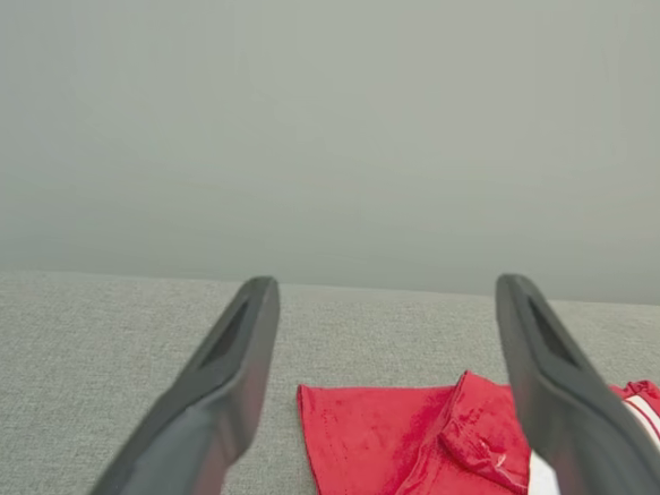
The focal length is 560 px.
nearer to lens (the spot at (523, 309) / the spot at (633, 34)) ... The spot at (523, 309).
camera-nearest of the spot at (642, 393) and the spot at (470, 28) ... The spot at (642, 393).
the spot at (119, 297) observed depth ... 43.1 cm.
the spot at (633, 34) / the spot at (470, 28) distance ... 18.4 cm.
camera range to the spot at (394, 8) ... 58.1 cm.
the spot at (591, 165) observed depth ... 66.2 cm.
